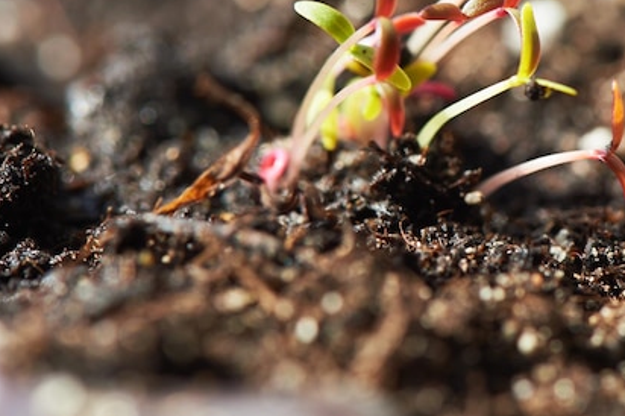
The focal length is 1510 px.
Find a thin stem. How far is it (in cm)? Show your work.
Pixel: (533, 169)
Edges: (477, 189), (598, 151)
Size in the image = sqrt((598 - 477)^2 + (189 - 151)^2) = 127 px
Real size ≈ 1.6 cm
Distance = focal length * real size / size in the image = 1510 * 1.6 / 127 = 19.0 cm
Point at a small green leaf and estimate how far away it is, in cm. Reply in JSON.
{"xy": [528, 44], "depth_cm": 18.5}
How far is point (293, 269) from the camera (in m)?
0.165
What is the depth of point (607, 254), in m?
0.191
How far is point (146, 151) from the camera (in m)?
0.217
